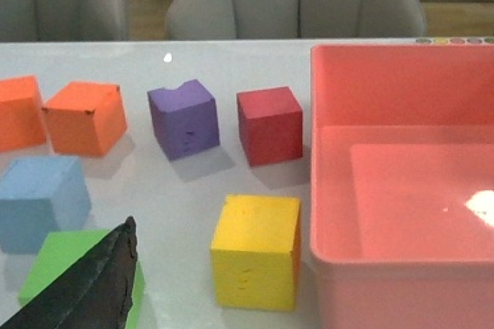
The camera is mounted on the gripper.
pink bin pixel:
(x=448, y=319)
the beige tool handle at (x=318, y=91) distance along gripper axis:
not visible
